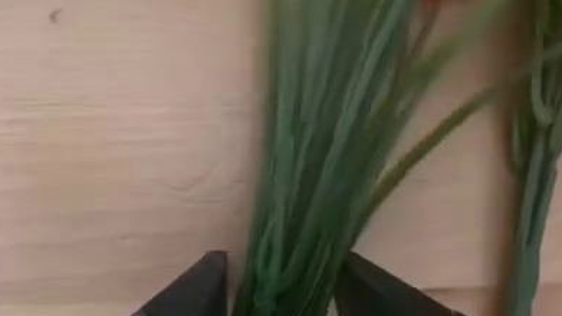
camera to the spot at column 35, row 45 distance pls
[cm] Reply in plain English.
Answer: The camera is 10.7 cm from the spot at column 35, row 45.
Find the depth of the spot at column 403, row 157. [cm] Reply in plain English.
Answer: Close to 11.4 cm.
Calculate the distance from the spot at column 403, row 157 to the spot at column 256, row 95. [cm] Reply in plain English.
Answer: roughly 3.8 cm
What depth would a depth sensor at the camera report for the spot at column 0, row 45? [cm] Reply in plain English.
Answer: Roughly 10.5 cm.
Report the point-to-point distance between the spot at column 98, row 214 and the spot at column 0, row 45. [cm] Reply in plain English.
Answer: Estimated: 4.7 cm.
At what distance from the camera does the spot at column 456, row 17 appear? [cm] Reply in plain English.
Answer: The spot at column 456, row 17 sits about 12.1 cm away.
Determine whether the spot at column 256, row 95 is positioned at a distance of less than 5 cm from the camera. (yes/no)
Answer: No
How far off is the spot at column 98, row 214 from whoever took this picture? [cm] Reply in plain English.
Answer: Roughly 10.2 cm from the viewpoint.
